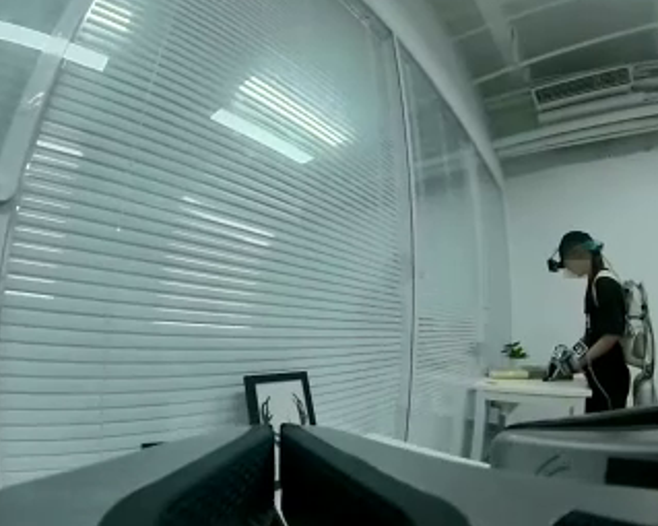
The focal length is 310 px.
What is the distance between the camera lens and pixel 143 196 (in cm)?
42.5

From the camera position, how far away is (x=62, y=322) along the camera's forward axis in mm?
316

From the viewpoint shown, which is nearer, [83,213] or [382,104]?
[83,213]

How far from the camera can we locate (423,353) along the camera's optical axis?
1108 mm

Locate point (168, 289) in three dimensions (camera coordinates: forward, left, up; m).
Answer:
(0.447, 0.253, -0.043)

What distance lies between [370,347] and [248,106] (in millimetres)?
687

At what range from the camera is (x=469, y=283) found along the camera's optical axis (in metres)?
1.637

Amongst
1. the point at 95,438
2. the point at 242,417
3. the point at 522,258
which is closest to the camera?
the point at 95,438

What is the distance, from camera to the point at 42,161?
305 mm

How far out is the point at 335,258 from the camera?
778 millimetres

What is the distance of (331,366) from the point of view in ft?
2.386

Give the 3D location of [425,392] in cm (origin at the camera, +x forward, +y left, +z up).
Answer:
(110.2, -36.8, -47.4)

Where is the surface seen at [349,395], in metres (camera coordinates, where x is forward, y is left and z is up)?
(0.772, -0.060, -0.340)

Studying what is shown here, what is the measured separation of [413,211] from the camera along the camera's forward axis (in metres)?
1.138

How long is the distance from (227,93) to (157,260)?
0.380 metres

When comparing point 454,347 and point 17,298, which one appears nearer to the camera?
point 17,298

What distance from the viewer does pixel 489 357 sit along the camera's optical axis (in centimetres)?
191.3

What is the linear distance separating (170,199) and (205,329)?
0.750ft

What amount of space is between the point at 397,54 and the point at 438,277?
1.013m

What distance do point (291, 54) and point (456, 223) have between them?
1.166 metres

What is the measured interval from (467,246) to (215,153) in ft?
4.906

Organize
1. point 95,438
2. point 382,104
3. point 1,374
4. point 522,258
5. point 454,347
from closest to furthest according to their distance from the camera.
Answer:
point 1,374, point 95,438, point 382,104, point 454,347, point 522,258

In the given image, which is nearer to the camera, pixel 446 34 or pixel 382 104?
pixel 382 104
